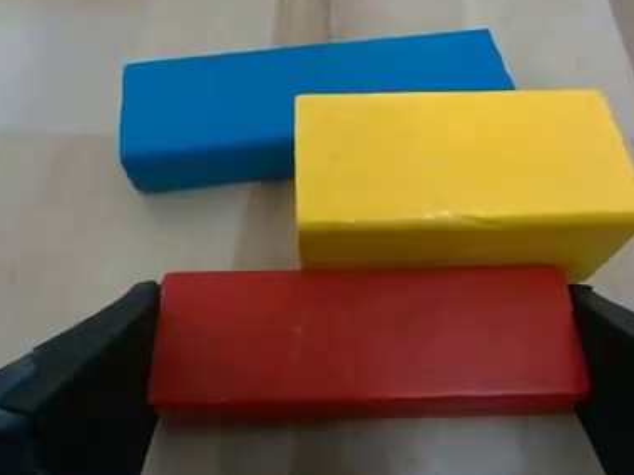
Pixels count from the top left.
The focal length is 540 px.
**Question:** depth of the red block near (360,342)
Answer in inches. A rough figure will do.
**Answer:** 4 in

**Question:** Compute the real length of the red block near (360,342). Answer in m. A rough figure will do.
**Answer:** 0.07 m

